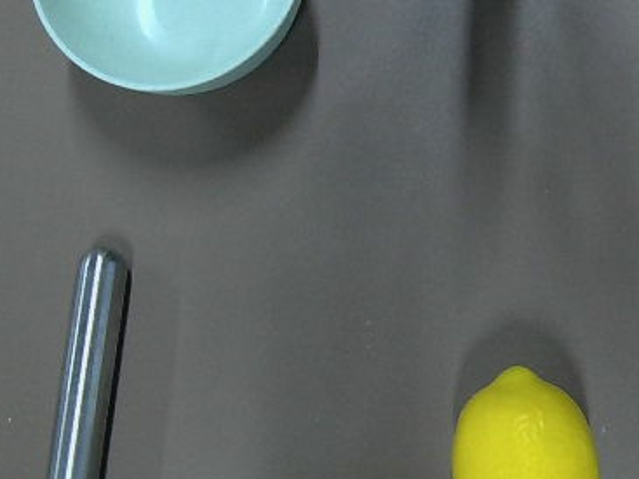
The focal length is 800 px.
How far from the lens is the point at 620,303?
0.381m

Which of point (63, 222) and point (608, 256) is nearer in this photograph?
point (608, 256)

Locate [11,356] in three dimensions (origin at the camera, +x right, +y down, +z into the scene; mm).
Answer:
(-161, 62, 439)

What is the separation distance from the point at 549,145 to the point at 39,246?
272 mm

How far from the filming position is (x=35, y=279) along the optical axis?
44.1 cm

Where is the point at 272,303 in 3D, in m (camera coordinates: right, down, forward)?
(-0.024, 0.033, 0.415)

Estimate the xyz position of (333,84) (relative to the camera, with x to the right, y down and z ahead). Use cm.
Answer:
(0.8, -8.0, 42.1)

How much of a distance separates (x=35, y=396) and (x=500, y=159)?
0.270 metres

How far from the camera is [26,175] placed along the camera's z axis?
44.9 centimetres

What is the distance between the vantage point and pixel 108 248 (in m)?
0.435

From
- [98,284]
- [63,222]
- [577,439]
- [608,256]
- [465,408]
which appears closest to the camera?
[577,439]

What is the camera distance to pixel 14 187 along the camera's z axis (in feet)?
1.474

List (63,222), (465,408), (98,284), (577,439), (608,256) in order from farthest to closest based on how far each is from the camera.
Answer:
(63,222), (98,284), (608,256), (465,408), (577,439)

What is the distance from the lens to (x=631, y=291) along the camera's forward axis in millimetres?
380

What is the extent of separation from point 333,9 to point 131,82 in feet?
0.372

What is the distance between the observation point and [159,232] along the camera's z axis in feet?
1.414

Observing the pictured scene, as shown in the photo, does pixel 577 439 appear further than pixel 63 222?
No

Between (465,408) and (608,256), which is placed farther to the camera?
(608,256)

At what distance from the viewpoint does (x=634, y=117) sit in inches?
15.32

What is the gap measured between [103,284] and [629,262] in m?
0.261

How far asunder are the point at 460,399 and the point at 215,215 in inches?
6.21

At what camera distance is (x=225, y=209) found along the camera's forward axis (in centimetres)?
42.5

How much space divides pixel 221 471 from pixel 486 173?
0.201 m
